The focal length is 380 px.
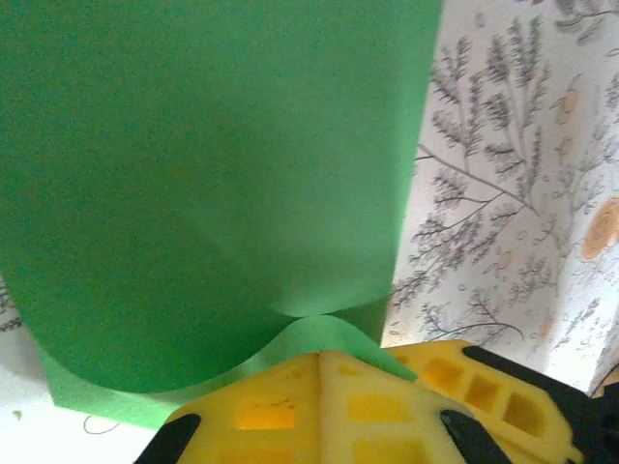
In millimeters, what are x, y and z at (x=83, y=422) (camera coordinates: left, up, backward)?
(54, -45, -88)

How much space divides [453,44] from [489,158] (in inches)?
1.79

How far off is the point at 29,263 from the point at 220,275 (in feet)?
0.125

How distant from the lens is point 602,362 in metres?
0.340

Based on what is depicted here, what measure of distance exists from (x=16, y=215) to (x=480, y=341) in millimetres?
190

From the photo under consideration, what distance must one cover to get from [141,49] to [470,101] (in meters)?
0.095

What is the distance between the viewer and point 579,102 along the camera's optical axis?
0.502 feet

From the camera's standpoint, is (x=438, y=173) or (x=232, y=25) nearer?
(x=232, y=25)

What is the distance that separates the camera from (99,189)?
0.235ft

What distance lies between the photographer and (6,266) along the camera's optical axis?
0.224 feet

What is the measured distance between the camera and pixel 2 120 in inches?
2.38

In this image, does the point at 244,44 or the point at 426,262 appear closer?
the point at 244,44

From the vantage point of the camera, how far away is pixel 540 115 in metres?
0.141

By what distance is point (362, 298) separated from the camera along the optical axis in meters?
0.125

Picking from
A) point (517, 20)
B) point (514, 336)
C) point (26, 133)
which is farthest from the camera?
point (514, 336)

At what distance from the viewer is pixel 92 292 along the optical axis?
0.078 m

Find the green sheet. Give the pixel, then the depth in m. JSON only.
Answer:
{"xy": [213, 194], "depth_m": 0.084}

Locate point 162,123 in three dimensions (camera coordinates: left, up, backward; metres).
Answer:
(0.029, 0.021, -0.073)
